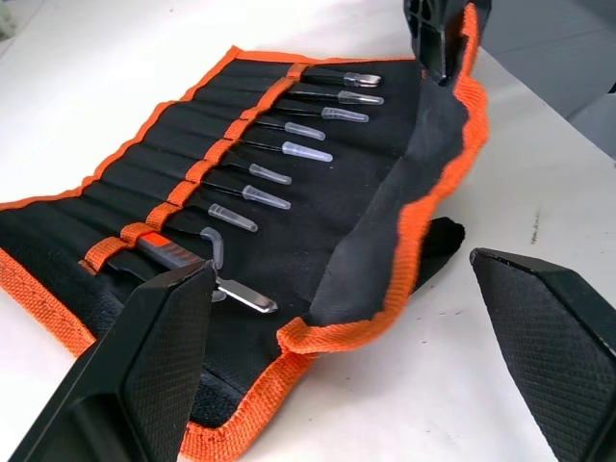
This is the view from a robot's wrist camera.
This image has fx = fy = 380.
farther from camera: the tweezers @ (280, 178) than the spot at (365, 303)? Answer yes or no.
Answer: yes
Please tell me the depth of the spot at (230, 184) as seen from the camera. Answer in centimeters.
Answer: Somewhere near 18.0 cm.
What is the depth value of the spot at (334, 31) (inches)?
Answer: It's about 10.3 in away.
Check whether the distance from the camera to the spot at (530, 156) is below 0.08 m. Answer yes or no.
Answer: no
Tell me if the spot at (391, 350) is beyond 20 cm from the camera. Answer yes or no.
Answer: no
